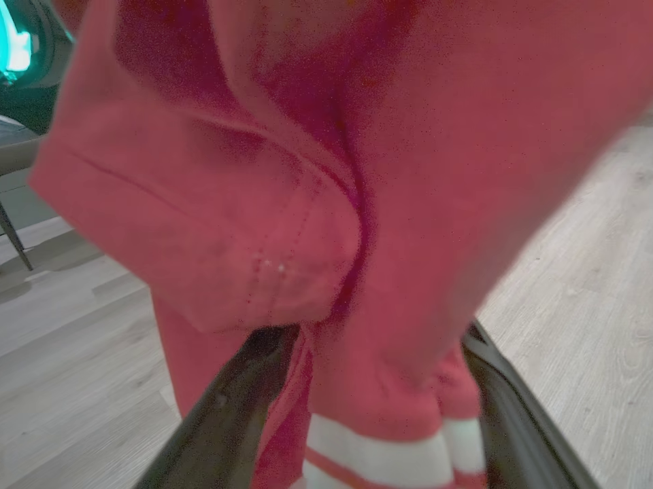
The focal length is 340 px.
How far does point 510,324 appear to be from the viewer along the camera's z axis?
0.797 m

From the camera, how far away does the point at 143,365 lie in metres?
0.955

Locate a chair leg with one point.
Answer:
(1, 218)

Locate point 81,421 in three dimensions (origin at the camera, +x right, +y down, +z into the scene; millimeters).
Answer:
(-560, 408, 831)

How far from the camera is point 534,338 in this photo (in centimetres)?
74.5

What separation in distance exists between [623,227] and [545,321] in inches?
24.90

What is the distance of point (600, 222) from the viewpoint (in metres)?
1.133

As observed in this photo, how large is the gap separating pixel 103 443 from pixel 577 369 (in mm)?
1018

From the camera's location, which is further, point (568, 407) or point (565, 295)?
point (565, 295)

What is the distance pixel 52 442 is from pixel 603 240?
1605mm

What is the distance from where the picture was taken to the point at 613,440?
52.1 centimetres

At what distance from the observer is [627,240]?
1006mm

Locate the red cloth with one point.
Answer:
(352,204)

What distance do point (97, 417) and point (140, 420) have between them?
12.1cm

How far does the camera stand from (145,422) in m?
0.787

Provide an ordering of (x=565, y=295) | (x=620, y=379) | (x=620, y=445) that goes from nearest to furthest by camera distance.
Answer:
(x=620, y=445)
(x=620, y=379)
(x=565, y=295)

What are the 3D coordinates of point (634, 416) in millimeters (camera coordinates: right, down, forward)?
(557, 315, 545)

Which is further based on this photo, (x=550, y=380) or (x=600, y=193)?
(x=600, y=193)

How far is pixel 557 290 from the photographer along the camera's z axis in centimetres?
87.2
